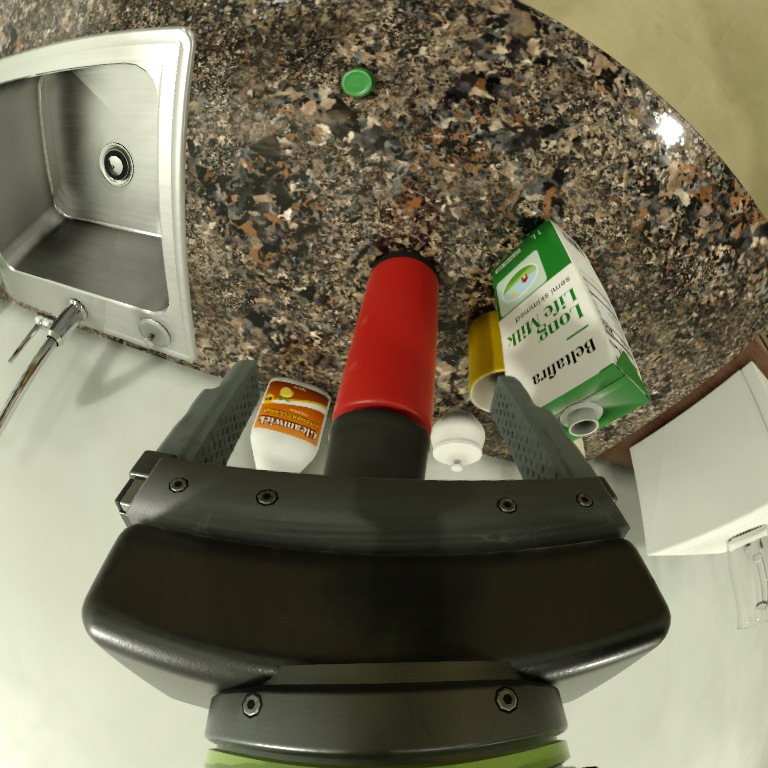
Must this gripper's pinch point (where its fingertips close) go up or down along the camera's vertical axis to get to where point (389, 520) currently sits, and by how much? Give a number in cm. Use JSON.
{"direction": "down", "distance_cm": 2.5}

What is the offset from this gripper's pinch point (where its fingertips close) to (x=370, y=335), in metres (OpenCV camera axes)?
(-0.008, -0.040, 0.118)

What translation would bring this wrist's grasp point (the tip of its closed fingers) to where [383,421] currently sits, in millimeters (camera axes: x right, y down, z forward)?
(2, 23, 66)

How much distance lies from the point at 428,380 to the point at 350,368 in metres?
0.06

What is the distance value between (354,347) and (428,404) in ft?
0.25

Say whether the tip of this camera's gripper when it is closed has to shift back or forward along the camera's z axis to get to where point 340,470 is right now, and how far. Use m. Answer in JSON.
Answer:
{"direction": "forward", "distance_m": 0.052}

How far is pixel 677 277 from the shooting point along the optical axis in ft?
1.01

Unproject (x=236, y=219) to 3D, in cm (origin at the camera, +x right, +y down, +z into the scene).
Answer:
(-16.2, -18.0, 34.2)

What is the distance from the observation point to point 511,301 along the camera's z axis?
30.1 centimetres

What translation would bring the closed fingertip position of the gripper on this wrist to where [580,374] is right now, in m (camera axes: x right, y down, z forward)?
(0.126, -0.007, 0.037)

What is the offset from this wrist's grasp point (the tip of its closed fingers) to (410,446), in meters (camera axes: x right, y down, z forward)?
(0.020, 0.039, 0.065)

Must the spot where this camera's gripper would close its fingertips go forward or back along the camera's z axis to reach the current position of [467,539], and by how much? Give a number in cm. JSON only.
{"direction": "back", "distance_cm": 10.1}

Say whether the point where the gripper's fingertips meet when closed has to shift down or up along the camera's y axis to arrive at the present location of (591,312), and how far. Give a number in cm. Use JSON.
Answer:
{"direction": "up", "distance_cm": 4.9}

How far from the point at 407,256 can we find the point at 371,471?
228 mm

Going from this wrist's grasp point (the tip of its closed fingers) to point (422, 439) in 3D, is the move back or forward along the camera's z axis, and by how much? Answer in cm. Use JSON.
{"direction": "forward", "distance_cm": 7.6}

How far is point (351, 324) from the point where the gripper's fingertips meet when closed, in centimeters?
30.0

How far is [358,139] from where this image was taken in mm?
266

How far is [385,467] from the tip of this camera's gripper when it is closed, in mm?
70

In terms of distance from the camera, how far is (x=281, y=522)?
0.206 ft

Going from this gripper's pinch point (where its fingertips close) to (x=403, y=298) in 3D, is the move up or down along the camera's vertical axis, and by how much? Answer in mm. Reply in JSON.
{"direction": "up", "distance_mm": 75}
